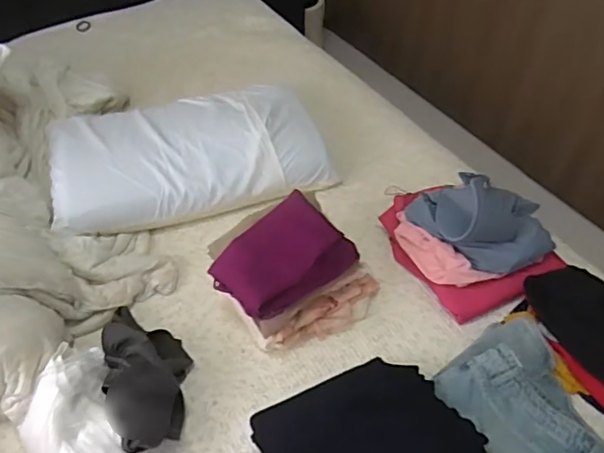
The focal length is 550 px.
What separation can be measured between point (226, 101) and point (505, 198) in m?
0.75

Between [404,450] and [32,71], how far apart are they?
1294mm

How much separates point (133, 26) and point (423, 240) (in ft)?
4.40

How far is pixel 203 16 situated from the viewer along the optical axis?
195.0cm

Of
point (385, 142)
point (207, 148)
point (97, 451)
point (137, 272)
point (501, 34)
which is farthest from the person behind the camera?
point (501, 34)

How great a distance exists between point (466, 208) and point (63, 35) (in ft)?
4.72

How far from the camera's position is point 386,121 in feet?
4.97

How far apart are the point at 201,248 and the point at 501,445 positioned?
734 mm

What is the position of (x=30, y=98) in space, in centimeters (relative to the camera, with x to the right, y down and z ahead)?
(-70.3, -33.1, 141.8)

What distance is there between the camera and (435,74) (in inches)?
90.26

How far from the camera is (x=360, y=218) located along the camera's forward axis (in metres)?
1.31

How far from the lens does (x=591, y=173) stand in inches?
74.28

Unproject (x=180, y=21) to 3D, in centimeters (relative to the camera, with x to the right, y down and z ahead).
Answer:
(-42.7, -72.4, 192.9)

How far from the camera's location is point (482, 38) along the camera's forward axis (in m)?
2.07

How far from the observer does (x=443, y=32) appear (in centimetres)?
218.4

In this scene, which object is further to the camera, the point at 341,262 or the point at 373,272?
the point at 373,272

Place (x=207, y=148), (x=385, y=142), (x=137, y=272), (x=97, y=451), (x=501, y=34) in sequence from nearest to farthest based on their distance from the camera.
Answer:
(x=97, y=451), (x=137, y=272), (x=207, y=148), (x=385, y=142), (x=501, y=34)

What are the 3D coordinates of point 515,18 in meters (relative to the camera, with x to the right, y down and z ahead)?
(0.757, -0.737, 1.941)

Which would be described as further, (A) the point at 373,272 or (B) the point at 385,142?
(B) the point at 385,142

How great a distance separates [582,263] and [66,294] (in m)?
1.08

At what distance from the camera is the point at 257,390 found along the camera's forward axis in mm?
1017

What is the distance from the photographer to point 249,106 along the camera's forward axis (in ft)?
4.67

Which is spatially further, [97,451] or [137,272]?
[137,272]
